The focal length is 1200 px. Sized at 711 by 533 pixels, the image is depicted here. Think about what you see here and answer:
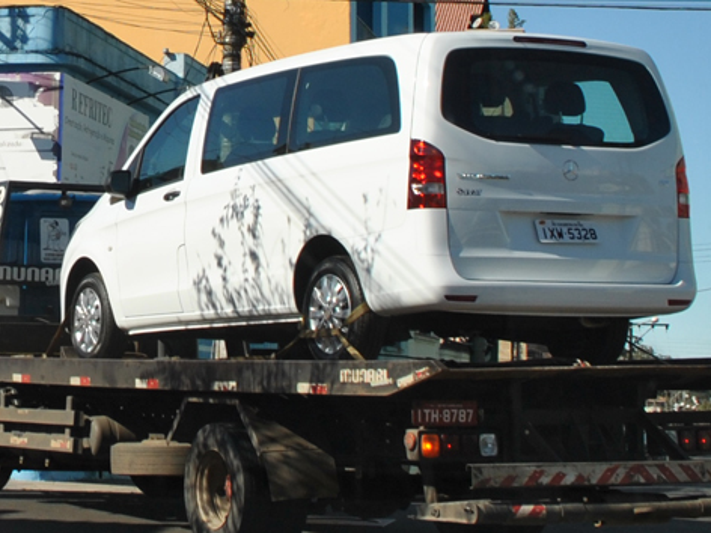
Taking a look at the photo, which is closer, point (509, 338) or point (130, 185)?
point (509, 338)

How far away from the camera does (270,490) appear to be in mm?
6289

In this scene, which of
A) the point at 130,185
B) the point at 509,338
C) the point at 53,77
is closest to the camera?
the point at 509,338

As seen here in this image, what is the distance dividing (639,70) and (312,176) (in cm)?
193

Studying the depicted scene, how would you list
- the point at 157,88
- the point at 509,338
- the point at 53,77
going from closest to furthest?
the point at 509,338, the point at 53,77, the point at 157,88

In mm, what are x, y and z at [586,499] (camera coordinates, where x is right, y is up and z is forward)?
(1171, -1179, 6079)

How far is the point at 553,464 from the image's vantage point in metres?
5.75

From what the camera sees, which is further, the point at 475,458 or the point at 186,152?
the point at 186,152

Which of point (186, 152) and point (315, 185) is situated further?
point (186, 152)

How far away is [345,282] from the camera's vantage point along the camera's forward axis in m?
6.39

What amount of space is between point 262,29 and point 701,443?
21.2 meters

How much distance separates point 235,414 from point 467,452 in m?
1.77

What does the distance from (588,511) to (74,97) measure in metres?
13.0

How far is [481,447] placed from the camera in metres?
5.82

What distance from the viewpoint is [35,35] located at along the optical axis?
56.0 feet

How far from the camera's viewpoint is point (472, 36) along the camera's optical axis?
6354 mm

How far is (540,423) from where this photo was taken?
20.0 feet

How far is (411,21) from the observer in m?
30.0

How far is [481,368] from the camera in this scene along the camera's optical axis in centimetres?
567

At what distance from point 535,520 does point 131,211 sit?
402 cm

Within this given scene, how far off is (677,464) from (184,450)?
303 cm

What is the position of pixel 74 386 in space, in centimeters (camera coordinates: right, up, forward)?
(-196, -84, 834)

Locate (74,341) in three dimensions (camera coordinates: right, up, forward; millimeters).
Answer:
(-2110, -560, 8971)
